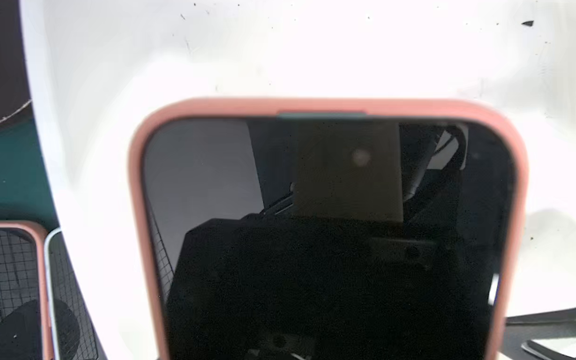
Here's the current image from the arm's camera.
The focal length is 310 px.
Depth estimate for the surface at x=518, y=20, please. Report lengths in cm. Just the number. 23.4
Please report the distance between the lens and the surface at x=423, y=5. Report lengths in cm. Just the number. 22.7
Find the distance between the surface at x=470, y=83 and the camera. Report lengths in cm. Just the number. 23.7
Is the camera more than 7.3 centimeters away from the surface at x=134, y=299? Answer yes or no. yes
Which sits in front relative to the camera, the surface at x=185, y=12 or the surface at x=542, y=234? surface at x=185, y=12
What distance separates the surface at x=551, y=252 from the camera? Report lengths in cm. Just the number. 23.9
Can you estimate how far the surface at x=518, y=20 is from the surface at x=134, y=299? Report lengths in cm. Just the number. 32.5
